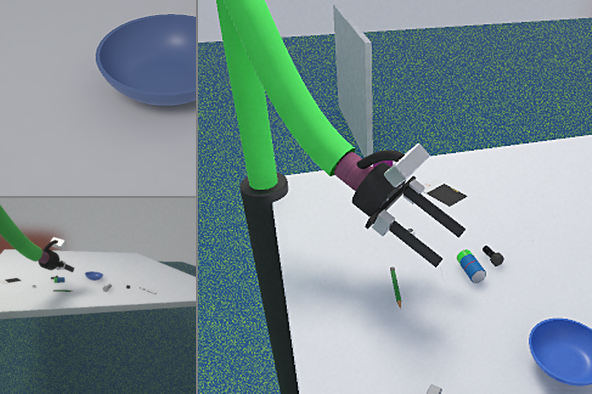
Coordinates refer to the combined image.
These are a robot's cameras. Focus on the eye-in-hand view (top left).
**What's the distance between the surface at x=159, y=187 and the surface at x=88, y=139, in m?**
Around 0.060 m.

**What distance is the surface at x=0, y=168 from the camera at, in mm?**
Maybe 258 mm.

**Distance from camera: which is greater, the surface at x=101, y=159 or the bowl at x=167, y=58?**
Probably the bowl at x=167, y=58.

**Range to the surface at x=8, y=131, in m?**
The camera is 0.283 m from the surface at x=8, y=131.

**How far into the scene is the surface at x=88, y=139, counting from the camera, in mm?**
268 mm or so.

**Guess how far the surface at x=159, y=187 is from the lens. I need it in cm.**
Close to 23.1 cm.

